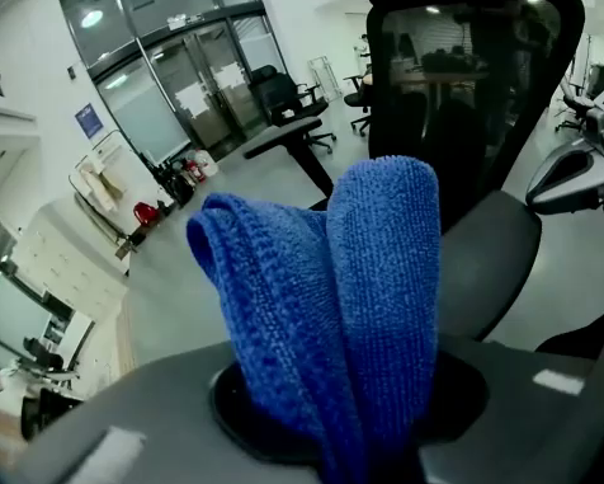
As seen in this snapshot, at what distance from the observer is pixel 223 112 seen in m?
3.160

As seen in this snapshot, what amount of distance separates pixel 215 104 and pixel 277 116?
2.052m

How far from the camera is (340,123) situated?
2.576 metres

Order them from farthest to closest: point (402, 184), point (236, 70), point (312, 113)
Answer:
point (236, 70)
point (312, 113)
point (402, 184)

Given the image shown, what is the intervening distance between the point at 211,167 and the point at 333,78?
11.529ft

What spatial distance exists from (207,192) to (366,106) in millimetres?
2425

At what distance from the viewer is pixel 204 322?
1.329 m

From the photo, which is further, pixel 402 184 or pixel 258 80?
pixel 258 80

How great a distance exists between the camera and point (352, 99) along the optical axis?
1.862 m

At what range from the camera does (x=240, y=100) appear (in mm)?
3223

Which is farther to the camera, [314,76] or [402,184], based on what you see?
[314,76]

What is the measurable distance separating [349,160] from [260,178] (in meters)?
1.086

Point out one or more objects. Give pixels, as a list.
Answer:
- bright blue knitted cloth (344, 291)

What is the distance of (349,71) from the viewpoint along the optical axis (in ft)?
13.062

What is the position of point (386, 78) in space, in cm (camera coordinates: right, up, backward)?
(20.6, 44.5, -37.8)

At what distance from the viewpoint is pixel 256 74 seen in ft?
5.847

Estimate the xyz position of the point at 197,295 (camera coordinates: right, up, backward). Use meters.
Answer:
(-0.868, -0.436, -1.523)

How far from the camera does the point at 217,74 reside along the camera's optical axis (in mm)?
2732
